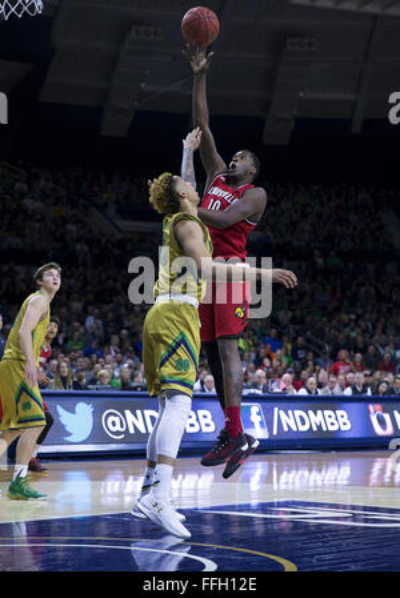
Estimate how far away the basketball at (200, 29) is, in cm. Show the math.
Opposite edges: (200, 6), (200, 48)
Real size ≈ 30.2 cm
Size in pixels = 48 − 6 = 42 px
Focal length ≈ 890 px
Depth = focal length × real size / size in pixels = 890 × 30.2 / 42 = 640.0 cm
